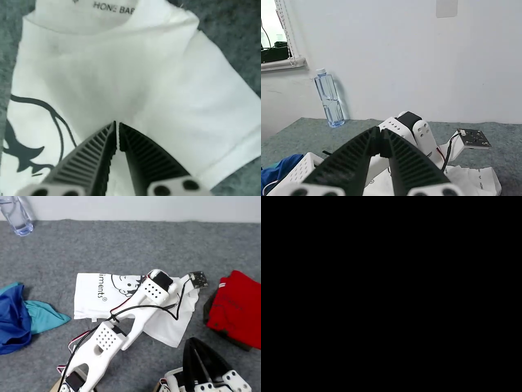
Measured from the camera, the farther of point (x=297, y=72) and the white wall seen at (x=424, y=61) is point (x=297, y=72).
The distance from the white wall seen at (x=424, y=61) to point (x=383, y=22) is 17.7 cm.
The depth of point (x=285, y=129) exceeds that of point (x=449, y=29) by 25.2 cm.
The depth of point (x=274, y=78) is 82.9 cm.
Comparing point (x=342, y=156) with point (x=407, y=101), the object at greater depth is point (x=407, y=101).
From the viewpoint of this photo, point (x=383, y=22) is 57.2 cm away.
